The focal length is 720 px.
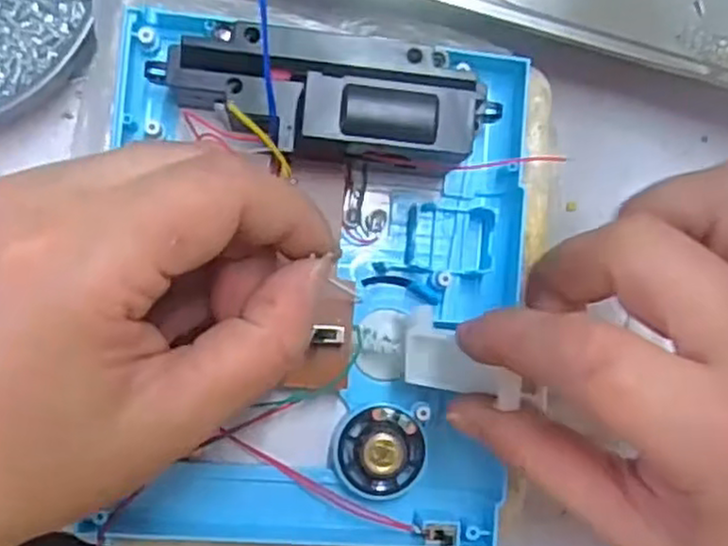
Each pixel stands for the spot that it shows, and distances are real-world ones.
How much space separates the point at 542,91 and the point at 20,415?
0.618 ft

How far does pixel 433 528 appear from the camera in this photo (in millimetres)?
227

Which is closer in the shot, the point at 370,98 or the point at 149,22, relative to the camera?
the point at 370,98

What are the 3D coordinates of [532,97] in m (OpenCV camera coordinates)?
(0.057, -0.060, 0.247)

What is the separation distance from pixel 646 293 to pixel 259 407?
0.12 meters

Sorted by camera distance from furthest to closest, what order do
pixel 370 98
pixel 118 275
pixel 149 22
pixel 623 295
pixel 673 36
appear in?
1. pixel 673 36
2. pixel 149 22
3. pixel 370 98
4. pixel 623 295
5. pixel 118 275

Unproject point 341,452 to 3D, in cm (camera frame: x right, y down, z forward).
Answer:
(-0.7, 5.8, 23.4)

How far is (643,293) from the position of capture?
0.551 feet

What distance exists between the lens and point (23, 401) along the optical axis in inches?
6.05

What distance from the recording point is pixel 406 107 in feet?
0.68

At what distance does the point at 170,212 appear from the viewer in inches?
6.07

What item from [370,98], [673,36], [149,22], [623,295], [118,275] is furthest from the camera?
[673,36]

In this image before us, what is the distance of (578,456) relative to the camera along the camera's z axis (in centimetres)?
18.9

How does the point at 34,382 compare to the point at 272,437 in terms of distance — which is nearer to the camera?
the point at 34,382

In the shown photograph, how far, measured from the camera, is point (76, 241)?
0.15m

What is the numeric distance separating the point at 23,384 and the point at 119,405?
0.02m

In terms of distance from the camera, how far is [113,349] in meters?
0.16

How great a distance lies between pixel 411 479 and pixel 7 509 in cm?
12.1

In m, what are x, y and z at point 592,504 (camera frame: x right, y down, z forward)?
(0.059, 0.060, 0.185)

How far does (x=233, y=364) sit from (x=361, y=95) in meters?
0.09

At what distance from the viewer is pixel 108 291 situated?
5.88 inches

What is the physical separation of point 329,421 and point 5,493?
0.11 metres

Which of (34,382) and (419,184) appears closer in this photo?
(34,382)
